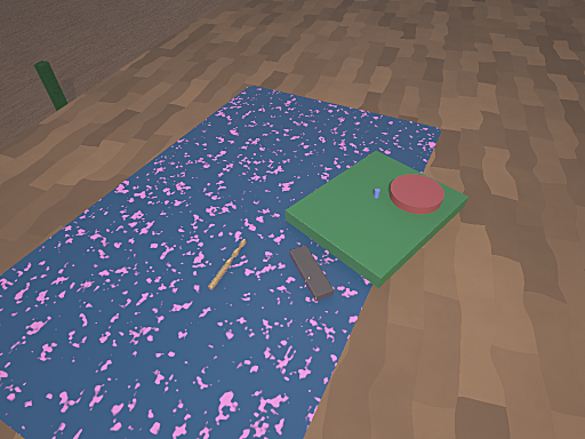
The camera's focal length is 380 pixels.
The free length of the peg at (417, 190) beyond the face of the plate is 8 mm.
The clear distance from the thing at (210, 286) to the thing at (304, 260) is 43 mm.
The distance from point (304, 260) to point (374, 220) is 80 mm.
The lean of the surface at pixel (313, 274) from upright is 90 deg.
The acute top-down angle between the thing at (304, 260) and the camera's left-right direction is 67 deg.
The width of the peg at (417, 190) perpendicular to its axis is 52 mm.
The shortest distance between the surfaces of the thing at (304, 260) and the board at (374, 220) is 13 mm.
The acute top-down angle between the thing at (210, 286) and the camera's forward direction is 26 deg.
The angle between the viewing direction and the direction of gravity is 45 deg.
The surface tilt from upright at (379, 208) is 90 deg.
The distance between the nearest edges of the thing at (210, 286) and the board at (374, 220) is 48 mm.
